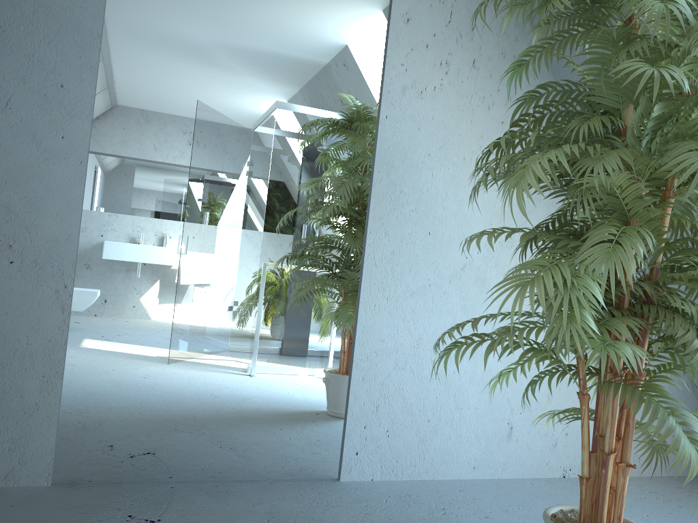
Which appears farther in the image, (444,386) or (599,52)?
(444,386)

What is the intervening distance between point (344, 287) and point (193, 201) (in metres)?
0.70

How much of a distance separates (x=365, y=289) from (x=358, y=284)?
34 millimetres

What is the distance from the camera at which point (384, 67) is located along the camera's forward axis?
255cm

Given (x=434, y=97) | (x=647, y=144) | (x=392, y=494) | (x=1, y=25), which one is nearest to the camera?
(x=647, y=144)

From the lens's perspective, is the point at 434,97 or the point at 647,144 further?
the point at 434,97

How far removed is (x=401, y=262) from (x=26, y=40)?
163 cm

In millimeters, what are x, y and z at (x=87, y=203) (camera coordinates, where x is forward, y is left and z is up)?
(2190, 947, 211)

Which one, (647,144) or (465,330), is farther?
(465,330)

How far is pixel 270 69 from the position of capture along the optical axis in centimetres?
240

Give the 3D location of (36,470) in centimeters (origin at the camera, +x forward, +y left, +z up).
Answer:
(214, 111, -74)

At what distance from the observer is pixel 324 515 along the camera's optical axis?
2.16 metres

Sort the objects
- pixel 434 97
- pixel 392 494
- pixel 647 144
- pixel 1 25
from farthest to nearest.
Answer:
pixel 434 97, pixel 392 494, pixel 1 25, pixel 647 144

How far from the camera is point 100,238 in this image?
2206 millimetres

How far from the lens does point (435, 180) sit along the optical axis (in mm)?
2632

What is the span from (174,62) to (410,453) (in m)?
1.87

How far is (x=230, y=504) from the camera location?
2.17m

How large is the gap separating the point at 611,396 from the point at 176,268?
5.10ft

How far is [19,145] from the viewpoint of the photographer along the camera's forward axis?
210cm

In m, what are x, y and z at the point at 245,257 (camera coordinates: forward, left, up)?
(2.38, 0.41, 0.02)

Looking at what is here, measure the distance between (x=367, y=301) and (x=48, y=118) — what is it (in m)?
1.38

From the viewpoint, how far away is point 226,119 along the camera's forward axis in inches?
92.3

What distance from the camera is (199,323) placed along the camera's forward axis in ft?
7.65
